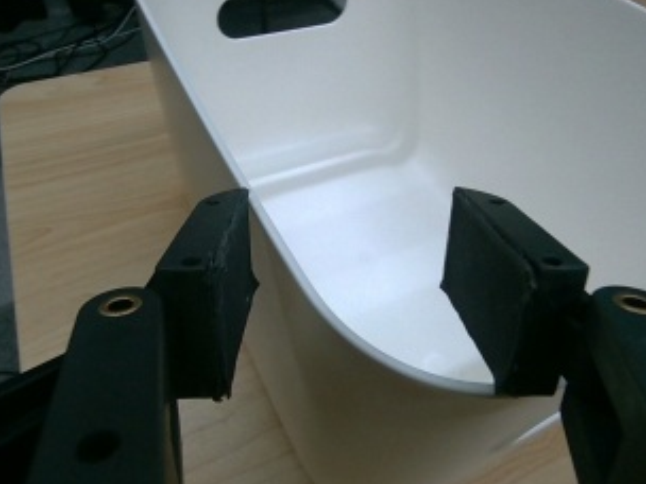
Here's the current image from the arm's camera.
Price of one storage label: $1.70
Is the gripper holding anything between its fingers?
No, the fingers are open and not gripping anything, with the rim of a white bin passing beneath or between them.
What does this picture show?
It shows an open black gripper above the rim of an empty-looking white container on a wooden surface.
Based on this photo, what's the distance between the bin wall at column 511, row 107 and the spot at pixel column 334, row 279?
approximately 5.7 inches
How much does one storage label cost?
$1.70
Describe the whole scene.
Two black gripper fingers are spread apart over the edge of a white bin with rounded corners and a cutout handle. The bin looks empty and stands on a light wood-grain surface. Some cables are visible in the dark area at the top left.
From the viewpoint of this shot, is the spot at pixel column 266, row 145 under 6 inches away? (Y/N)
N
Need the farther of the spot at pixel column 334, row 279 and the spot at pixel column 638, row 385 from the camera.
the spot at pixel column 334, row 279
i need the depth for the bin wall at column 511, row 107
approximately 10.6 inches
